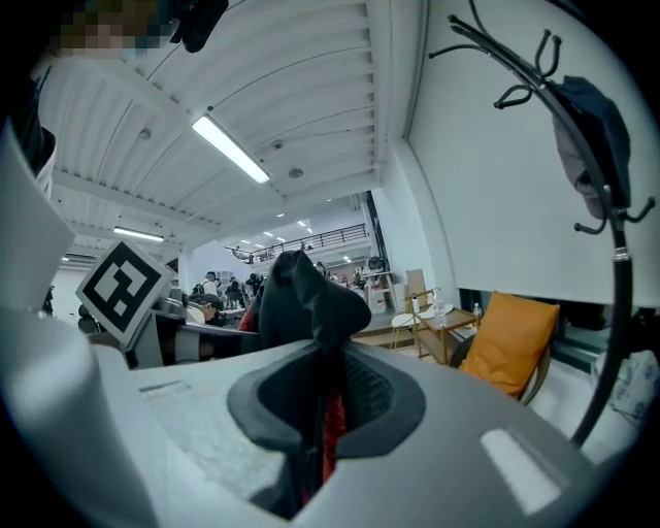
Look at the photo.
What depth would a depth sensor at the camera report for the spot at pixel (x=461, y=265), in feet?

3.8 feet

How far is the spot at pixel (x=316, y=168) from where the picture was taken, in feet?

7.6 feet

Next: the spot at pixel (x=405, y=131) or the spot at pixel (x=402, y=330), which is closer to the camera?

The spot at pixel (x=405, y=131)

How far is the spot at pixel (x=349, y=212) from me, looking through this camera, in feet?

13.7 feet

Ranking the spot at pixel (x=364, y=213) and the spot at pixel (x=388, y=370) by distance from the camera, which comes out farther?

The spot at pixel (x=364, y=213)

